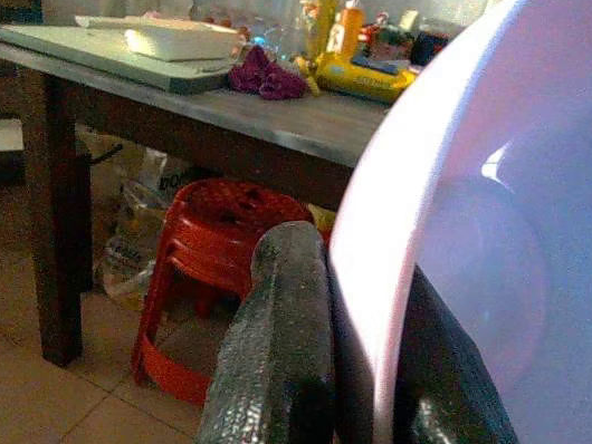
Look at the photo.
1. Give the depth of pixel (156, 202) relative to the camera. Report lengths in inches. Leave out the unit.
42.0
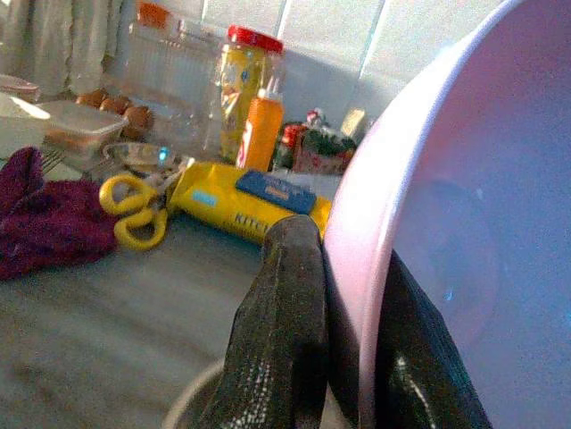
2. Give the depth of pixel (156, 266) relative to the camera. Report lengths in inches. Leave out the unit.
13.0
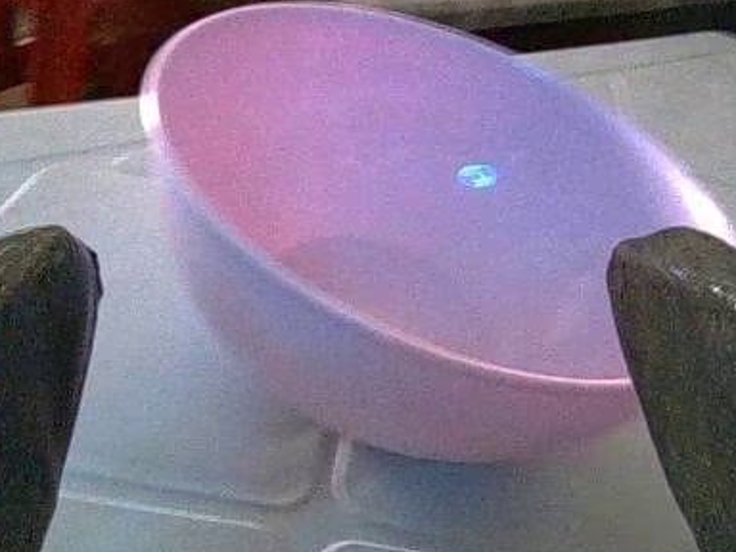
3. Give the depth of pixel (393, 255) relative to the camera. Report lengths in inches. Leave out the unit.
9.5
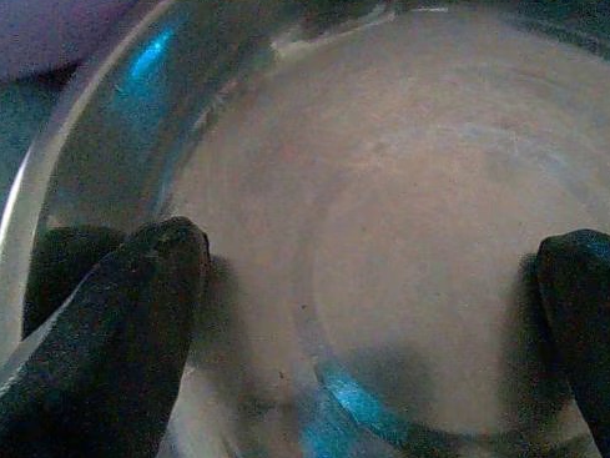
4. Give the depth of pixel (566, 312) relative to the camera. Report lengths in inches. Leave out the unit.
3.4
